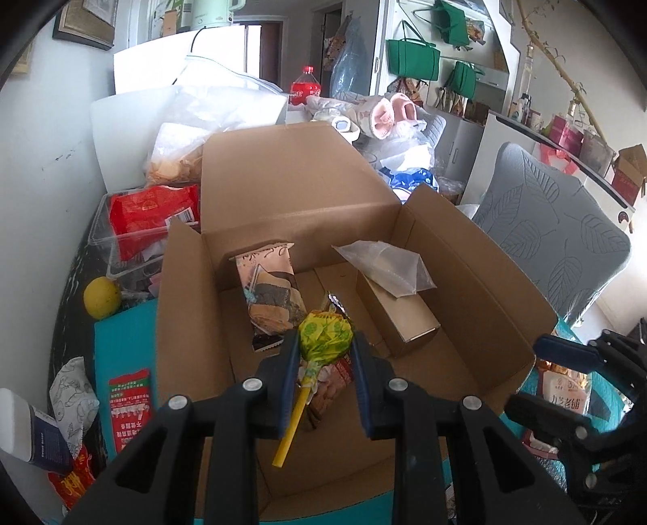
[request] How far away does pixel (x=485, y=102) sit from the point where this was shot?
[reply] 2016 mm.
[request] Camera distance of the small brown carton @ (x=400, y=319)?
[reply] 219 mm.
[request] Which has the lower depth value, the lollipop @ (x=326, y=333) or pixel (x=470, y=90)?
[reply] The lollipop @ (x=326, y=333).
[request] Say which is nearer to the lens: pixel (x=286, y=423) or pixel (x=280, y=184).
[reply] Pixel (x=286, y=423).
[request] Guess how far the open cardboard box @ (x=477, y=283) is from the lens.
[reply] 202 mm.
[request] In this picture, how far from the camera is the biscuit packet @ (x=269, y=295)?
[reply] 234 mm.
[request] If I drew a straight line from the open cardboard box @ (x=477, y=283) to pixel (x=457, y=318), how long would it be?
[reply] 51 mm.
